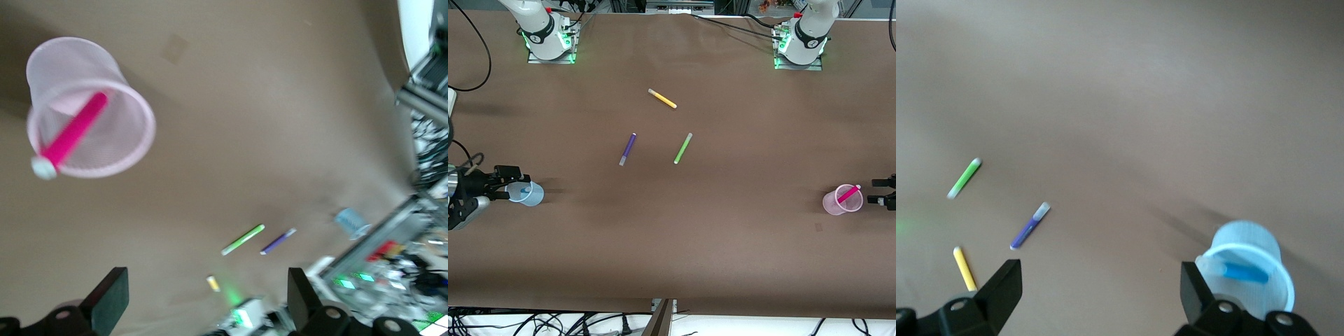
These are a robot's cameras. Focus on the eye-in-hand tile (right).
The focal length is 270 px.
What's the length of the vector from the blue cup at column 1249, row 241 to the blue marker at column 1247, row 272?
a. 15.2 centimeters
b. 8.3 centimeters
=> b
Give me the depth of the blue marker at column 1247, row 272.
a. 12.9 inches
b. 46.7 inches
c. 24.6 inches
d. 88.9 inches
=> a
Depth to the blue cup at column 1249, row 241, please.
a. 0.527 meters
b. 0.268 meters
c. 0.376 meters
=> b
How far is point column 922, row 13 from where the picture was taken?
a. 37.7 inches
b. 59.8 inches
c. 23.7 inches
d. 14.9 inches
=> c
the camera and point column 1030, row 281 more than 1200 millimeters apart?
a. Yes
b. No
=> b
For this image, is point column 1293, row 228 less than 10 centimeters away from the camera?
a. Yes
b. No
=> b
